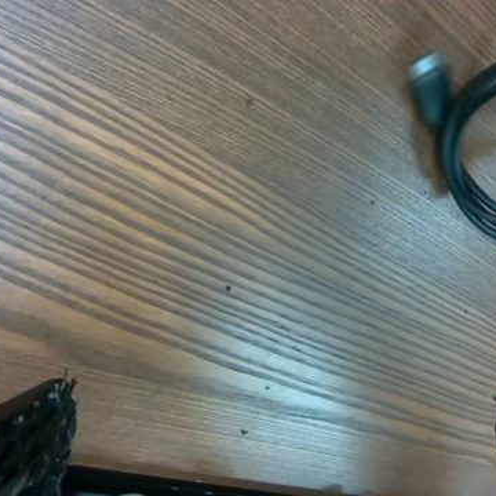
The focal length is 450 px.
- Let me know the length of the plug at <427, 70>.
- Somewhere around 4.4 centimetres.
